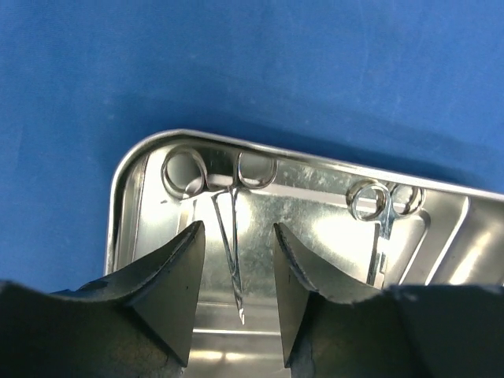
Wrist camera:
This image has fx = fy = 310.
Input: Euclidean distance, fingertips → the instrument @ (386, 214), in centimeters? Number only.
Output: 11.5
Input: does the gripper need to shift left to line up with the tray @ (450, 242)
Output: no
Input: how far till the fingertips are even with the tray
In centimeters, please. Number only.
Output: 3.8
